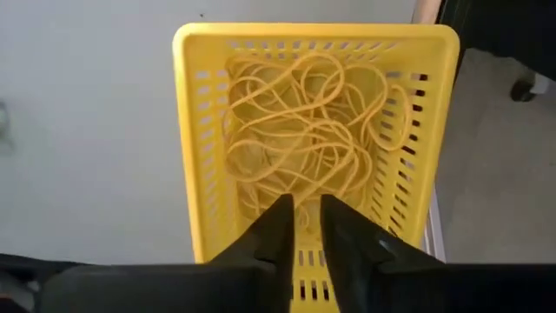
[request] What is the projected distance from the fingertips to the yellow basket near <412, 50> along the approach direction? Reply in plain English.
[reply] Only counting the approach direction, the yellow basket near <412, 50> is forward of the fingertip plane by 3.4 cm.
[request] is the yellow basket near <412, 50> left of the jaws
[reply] nope
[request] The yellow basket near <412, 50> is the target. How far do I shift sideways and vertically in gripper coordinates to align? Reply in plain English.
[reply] To center the yellow basket near <412, 50> on the tool axis, the gripper moves 4.7 cm right and 5.8 cm up.
